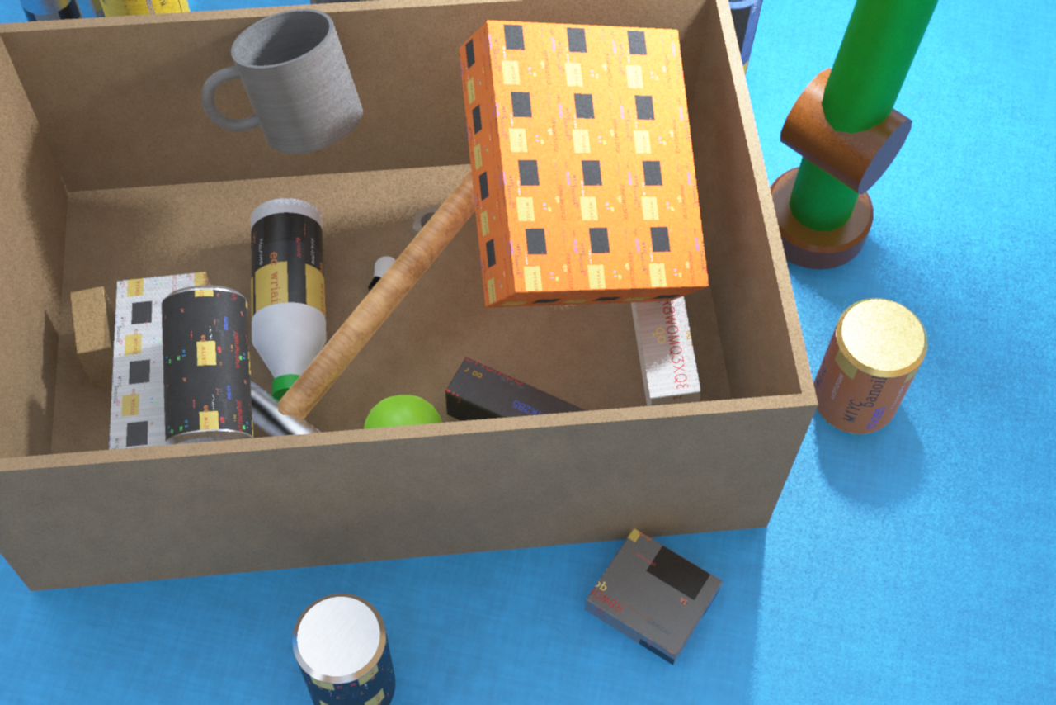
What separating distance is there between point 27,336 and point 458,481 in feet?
1.273

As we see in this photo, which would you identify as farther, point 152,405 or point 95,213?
point 95,213

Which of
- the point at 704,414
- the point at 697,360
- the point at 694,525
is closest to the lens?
the point at 704,414

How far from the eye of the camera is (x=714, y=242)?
4.196 feet

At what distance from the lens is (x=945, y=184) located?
54.33 inches

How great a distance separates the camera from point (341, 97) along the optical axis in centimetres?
116.0

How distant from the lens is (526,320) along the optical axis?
1.294 m

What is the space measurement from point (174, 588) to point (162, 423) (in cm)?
13.3

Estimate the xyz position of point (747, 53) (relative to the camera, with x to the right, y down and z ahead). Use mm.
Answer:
(210, -287, 1392)

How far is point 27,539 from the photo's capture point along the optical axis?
1.076 m

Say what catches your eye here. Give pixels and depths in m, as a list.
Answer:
- box (581, 164): 1.105 m
- hammer (363, 320): 1.201 m

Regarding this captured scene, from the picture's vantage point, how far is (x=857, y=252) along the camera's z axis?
1327 mm

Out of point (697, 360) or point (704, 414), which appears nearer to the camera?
point (704, 414)

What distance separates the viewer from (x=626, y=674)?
1.140m

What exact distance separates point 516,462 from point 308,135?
32.5cm

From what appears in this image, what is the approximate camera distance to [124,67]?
3.982ft

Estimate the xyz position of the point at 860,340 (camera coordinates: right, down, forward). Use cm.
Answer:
(26.7, -1.0, 116.6)

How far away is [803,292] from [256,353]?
49.2cm
